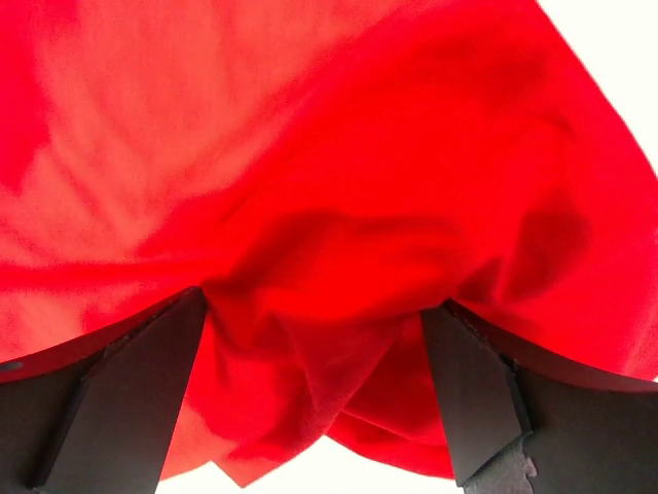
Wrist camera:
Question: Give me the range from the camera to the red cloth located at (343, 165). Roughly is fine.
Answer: Roughly 0.13 m.

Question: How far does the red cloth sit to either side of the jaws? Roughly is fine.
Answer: 0.01 m right.

